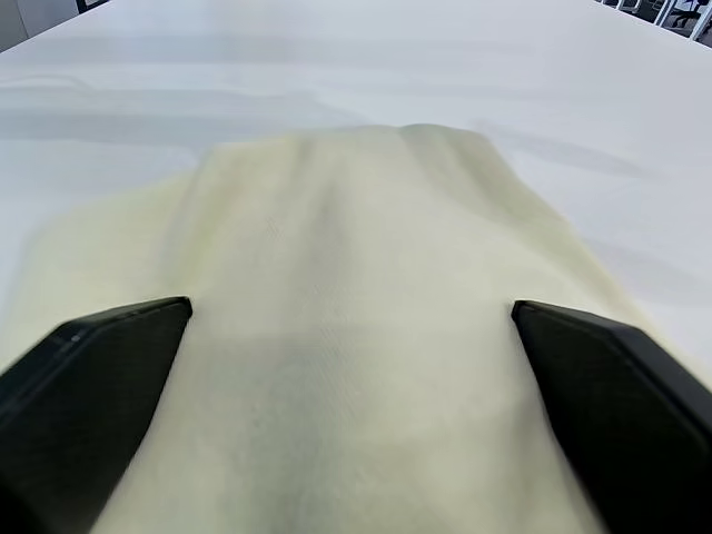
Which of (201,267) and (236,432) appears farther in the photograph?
(201,267)

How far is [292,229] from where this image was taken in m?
0.114

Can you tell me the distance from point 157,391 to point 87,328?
0.025m

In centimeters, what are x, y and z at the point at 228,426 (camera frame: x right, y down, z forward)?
(-2.9, 3.2, 7.7)

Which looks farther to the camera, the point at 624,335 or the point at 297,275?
the point at 297,275

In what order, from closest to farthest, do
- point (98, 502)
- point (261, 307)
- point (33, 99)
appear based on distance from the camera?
point (98, 502) < point (261, 307) < point (33, 99)

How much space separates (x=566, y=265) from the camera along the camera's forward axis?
0.117m

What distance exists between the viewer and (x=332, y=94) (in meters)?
0.243

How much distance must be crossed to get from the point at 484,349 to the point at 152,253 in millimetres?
108

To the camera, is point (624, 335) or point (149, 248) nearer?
point (624, 335)

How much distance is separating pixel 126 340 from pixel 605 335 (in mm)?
97

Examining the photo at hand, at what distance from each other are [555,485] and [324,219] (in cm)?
9.6

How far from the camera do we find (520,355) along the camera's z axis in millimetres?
90

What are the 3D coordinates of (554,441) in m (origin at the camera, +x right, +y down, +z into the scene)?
(0.046, 0.035, 0.078)

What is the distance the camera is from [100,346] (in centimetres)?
6.5

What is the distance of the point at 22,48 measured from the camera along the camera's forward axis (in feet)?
0.960

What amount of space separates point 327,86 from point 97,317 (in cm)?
24.2

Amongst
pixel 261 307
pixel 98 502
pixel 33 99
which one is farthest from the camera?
pixel 33 99

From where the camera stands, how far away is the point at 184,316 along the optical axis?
3.65 inches

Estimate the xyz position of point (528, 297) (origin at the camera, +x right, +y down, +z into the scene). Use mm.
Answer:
(53, 3, 103)

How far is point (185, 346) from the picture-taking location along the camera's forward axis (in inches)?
3.57

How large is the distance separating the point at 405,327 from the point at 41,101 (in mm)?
292

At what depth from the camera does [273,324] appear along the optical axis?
91mm
